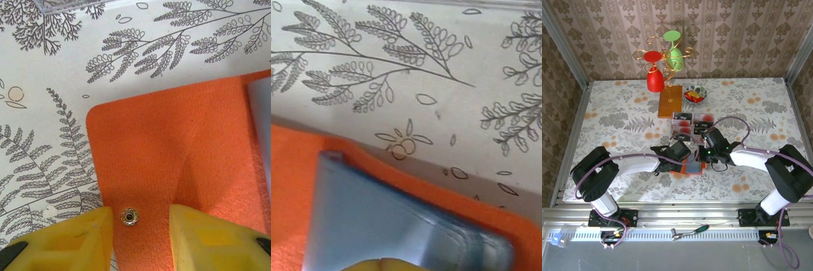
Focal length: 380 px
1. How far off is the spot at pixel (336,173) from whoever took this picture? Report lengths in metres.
0.114 metres from the camera.
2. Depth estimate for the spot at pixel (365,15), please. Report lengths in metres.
Approximately 0.119 metres.
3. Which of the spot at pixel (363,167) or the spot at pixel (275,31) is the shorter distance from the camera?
That would be the spot at pixel (363,167).
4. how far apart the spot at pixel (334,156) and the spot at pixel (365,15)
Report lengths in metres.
Estimated: 0.046 metres.
